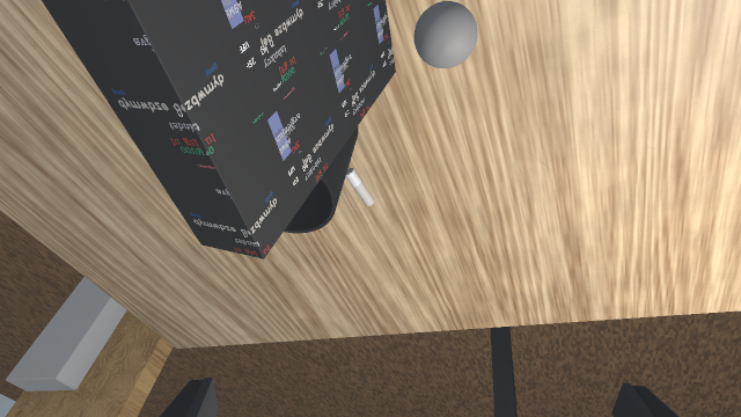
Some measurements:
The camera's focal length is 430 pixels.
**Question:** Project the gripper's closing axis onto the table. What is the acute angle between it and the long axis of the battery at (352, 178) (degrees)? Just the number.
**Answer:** 60

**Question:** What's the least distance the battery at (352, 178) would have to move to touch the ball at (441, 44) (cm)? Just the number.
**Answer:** 13.6

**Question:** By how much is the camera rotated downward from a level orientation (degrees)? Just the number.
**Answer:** 45

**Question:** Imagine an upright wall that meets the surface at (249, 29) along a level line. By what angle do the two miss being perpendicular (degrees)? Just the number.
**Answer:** 76

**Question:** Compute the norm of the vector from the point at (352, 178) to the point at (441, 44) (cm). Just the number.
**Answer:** 16.8

